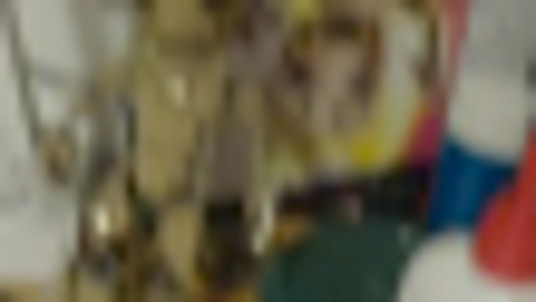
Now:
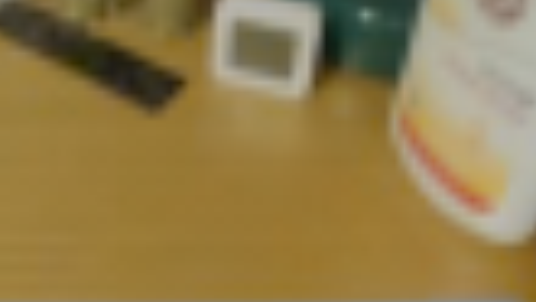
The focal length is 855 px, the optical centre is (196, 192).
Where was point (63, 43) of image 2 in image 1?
out of view
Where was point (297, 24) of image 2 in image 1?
out of view
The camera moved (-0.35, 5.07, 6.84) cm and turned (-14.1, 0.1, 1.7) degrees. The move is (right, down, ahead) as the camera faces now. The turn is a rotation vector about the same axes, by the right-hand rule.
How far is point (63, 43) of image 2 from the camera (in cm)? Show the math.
Same point in image 1: out of view, so can't triangulate
Depth by eye ≈ 38.5 cm
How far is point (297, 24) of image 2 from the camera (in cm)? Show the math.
Same point in image 1: out of view, so can't triangulate
Depth by eye ≈ 34.3 cm
